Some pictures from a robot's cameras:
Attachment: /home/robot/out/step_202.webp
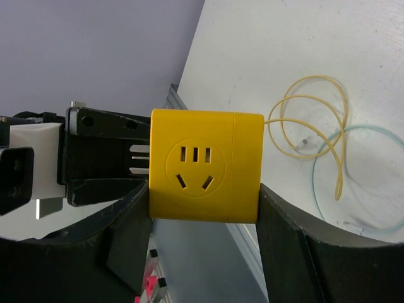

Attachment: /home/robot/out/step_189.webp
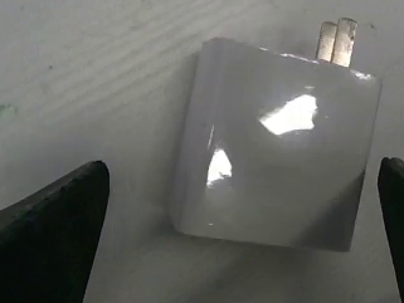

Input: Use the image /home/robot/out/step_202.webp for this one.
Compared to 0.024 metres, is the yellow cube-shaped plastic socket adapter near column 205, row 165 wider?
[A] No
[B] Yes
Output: B
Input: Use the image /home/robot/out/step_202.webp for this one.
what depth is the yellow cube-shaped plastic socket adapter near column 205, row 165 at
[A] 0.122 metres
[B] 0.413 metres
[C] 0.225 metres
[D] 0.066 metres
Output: A
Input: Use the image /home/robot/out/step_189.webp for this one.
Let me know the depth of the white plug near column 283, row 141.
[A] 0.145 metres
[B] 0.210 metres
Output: A
